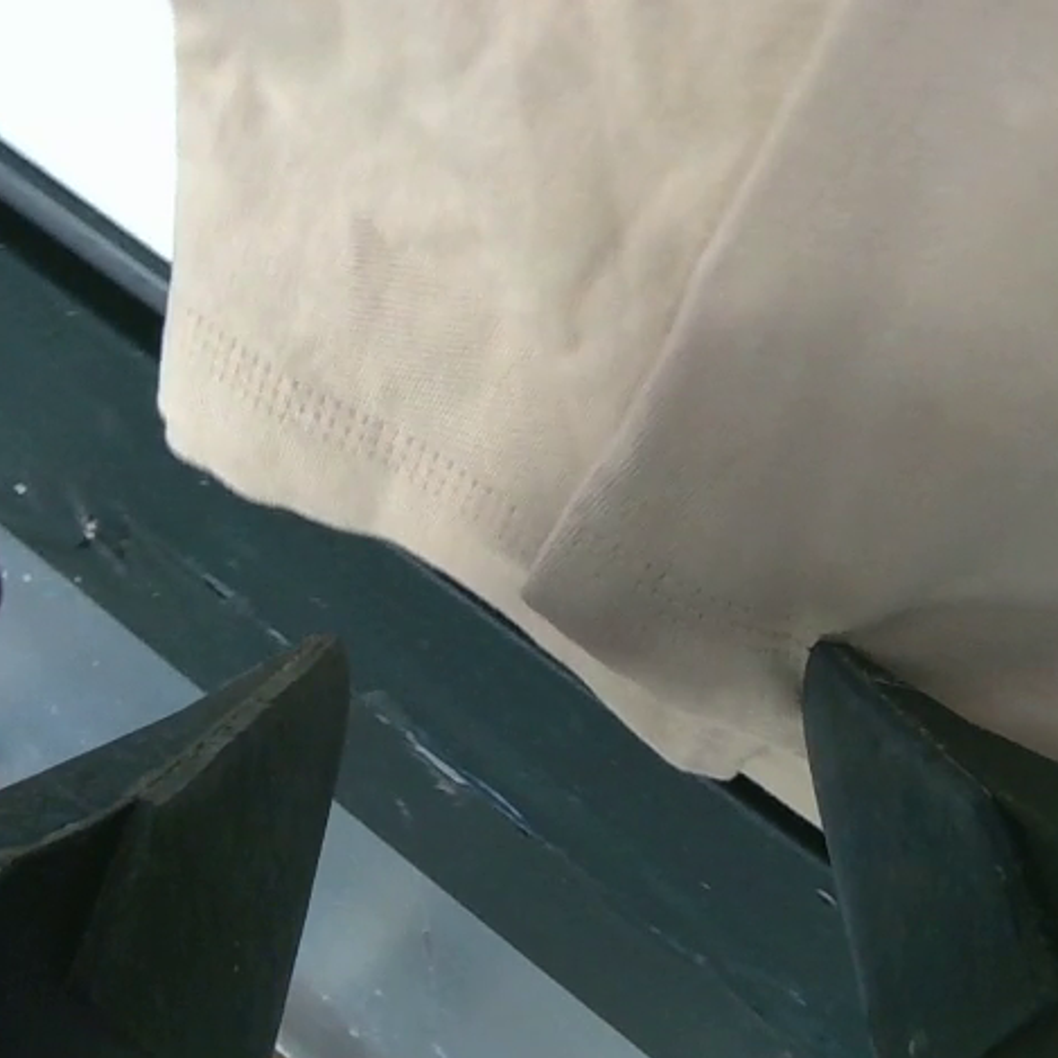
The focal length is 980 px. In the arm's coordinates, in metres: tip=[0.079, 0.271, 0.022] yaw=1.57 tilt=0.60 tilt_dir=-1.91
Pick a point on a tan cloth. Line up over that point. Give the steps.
Tan cloth: pixel (971, 332)
Spot straight below the gripper: (580, 654)
Gap right in the image: about 0.041 m
Gap up in the image: about 0.059 m
Image right, in the arm's axes = (cos(yaw), sin(yaw)) = (cos(1.57), sin(1.57)) = (0.001, 1.000)
Image up, in the arm's axes = (-sin(yaw), cos(yaw)) = (-1.000, 0.001)
Move = gap right * image right + gap up * image up = 0.041 * (0.001, 1.000) + 0.059 * (-1.000, 0.001) = (-0.059, 0.041) m
New position = tip + move = (0.079, 0.271) + (-0.059, 0.041) = (0.020, 0.312) m
Length of the move = sqrt((-0.059)^2 + 0.041^2) = 0.072 m
Already lined up (within 0.02 m)? 0.072 >= 0.02, so no
